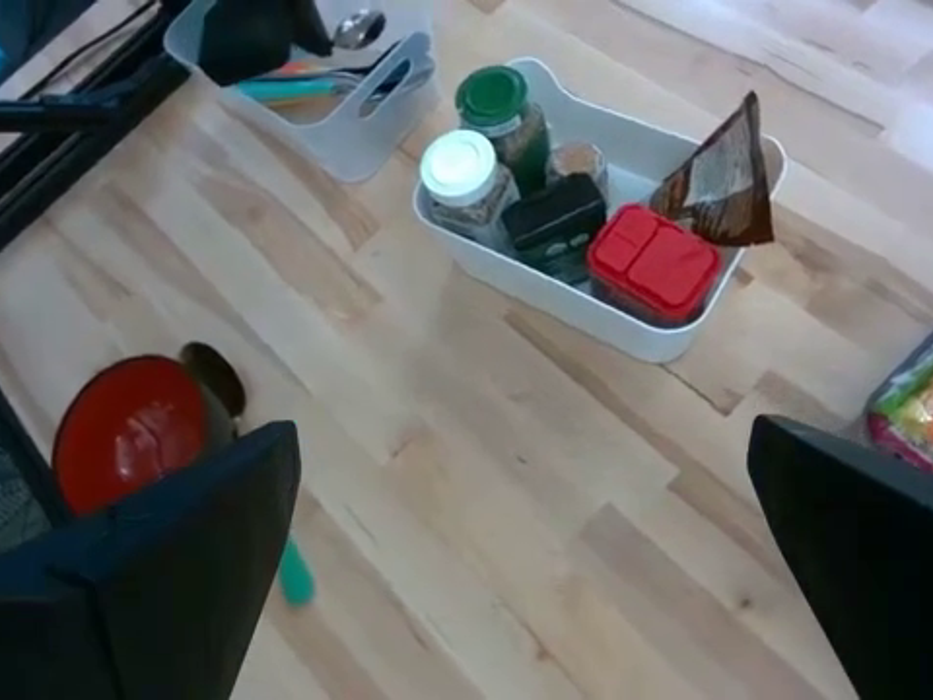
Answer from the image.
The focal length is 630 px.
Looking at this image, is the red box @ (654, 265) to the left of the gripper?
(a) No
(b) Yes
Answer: a
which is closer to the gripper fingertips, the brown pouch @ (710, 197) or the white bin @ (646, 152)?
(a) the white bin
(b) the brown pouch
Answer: b
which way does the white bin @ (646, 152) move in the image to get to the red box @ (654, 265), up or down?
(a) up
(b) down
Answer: b
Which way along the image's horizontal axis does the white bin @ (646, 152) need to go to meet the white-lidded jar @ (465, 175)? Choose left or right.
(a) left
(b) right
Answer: a
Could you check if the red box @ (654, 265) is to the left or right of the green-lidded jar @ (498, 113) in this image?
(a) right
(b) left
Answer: a
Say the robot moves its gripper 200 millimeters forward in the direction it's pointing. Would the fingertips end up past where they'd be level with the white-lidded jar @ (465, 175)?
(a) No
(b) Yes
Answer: a
